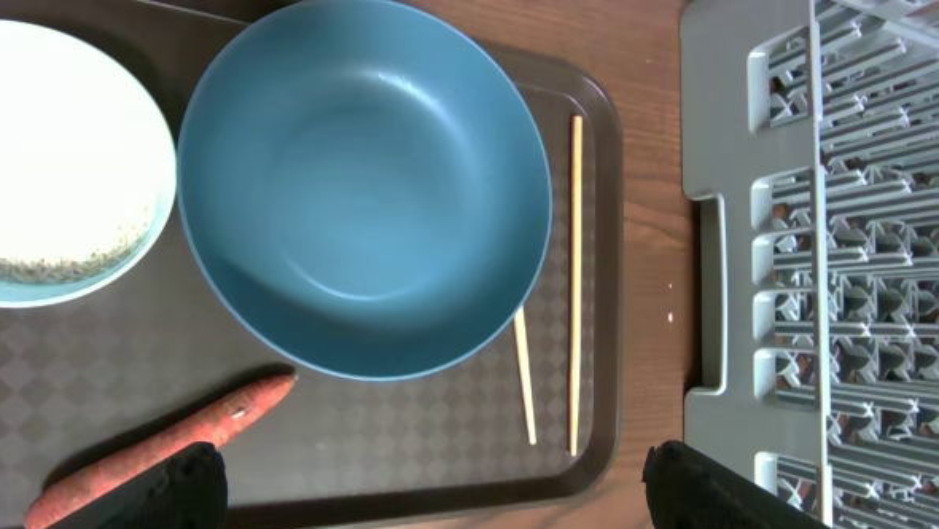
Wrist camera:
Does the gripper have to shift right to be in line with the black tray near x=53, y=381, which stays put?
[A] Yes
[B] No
[B] No
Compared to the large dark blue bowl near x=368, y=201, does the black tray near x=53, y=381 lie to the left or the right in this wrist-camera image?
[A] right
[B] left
[B] left
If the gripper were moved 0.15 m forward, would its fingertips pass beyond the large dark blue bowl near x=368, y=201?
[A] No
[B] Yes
[A] No
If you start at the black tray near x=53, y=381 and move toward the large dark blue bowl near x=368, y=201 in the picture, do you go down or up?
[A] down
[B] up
[B] up
